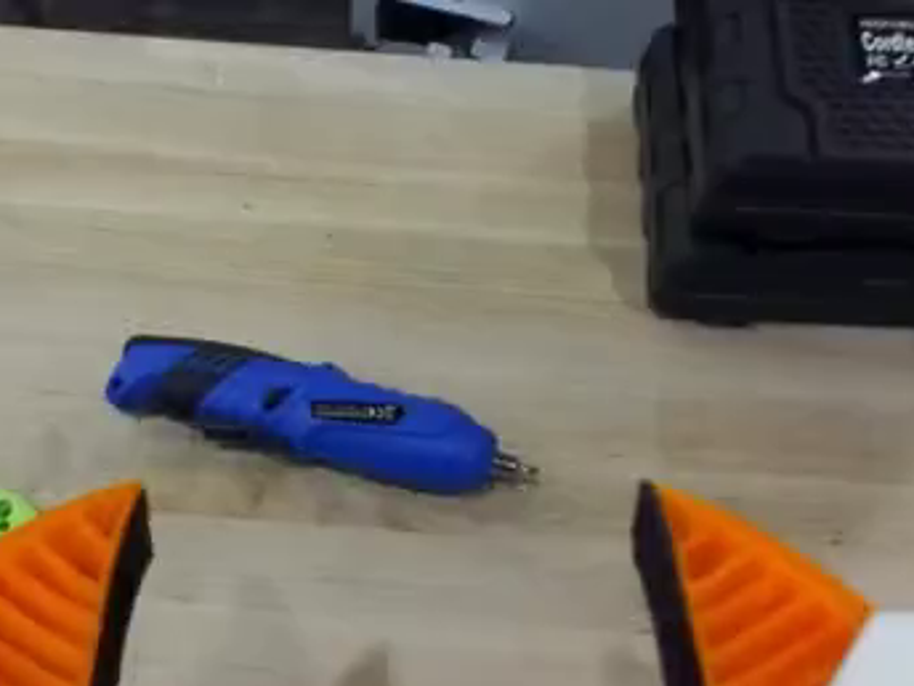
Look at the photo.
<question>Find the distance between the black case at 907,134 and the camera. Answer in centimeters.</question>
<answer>45 cm</answer>
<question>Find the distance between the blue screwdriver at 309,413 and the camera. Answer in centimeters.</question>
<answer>49 cm</answer>
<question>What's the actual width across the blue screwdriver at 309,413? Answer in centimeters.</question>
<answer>5 cm</answer>
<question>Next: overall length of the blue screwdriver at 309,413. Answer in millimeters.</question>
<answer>221 mm</answer>
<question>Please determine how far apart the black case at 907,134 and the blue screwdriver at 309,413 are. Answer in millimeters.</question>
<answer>311 mm</answer>
